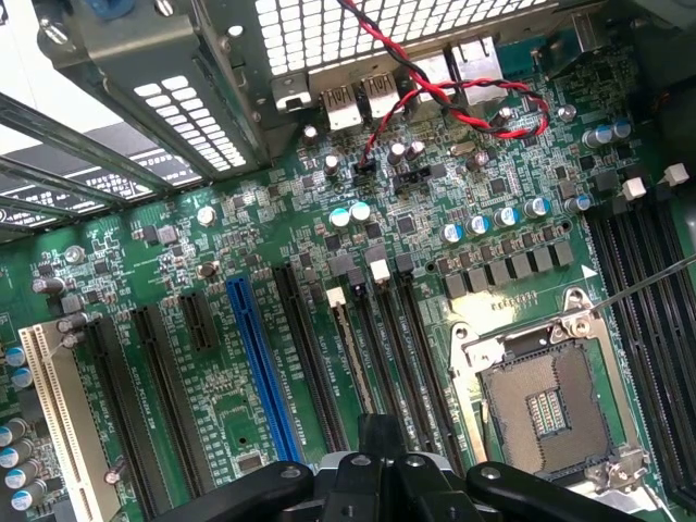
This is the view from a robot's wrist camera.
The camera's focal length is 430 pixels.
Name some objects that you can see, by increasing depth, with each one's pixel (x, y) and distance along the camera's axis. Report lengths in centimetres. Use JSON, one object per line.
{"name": "white PCI slot", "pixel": [65, 407], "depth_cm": 16.9}
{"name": "cylindrical capacitor", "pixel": [17, 477], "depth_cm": 17.4}
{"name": "cylindrical capacitor", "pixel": [49, 285], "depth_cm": 17.4}
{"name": "cylindrical capacitor", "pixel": [32, 495], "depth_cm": 17.5}
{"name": "black expansion slot", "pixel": [110, 362], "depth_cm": 17.6}
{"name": "cylindrical capacitor", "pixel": [415, 148], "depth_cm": 18.1}
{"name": "cylindrical capacitor", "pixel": [397, 150], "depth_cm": 18.1}
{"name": "blue expansion slot", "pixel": [241, 299], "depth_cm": 18.2}
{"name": "black expansion slot", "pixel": [181, 423], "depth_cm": 18.3}
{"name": "cylindrical capacitor", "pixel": [339, 218], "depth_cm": 18.3}
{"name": "cylindrical capacitor", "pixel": [360, 212], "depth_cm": 18.3}
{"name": "cylindrical capacitor", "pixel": [476, 225], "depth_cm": 18.6}
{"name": "black memory slot", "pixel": [317, 376], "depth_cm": 18.7}
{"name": "cylindrical capacitor", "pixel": [506, 216], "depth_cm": 18.7}
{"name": "cylindrical capacitor", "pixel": [538, 207], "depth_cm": 18.9}
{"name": "cylindrical capacitor", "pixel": [603, 135], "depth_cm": 19.0}
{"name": "cylindrical capacitor", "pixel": [582, 202], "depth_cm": 19.0}
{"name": "black memory slot", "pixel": [444, 420], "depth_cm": 19.2}

